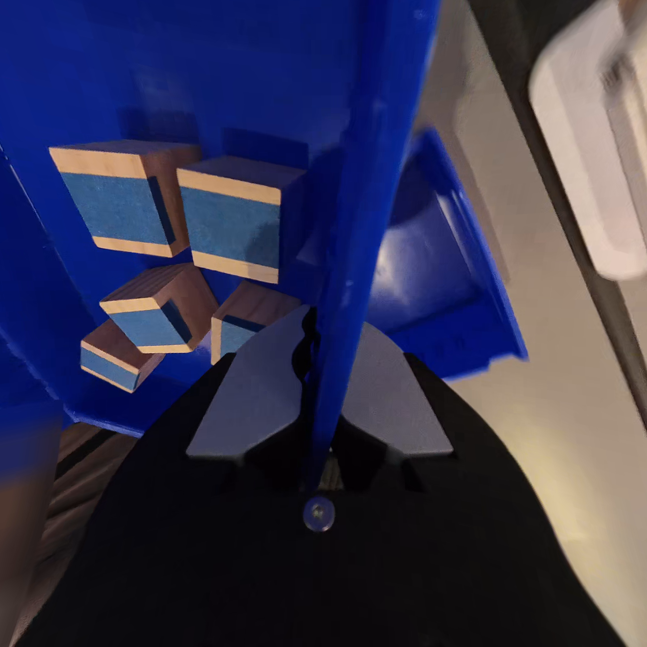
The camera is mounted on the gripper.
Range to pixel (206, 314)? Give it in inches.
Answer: 6.5 in
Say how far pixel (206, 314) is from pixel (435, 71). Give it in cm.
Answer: 27.9 cm
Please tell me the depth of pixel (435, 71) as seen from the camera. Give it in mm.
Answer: 234 mm
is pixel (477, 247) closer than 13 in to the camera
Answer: Yes
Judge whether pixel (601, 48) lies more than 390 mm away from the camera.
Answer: No
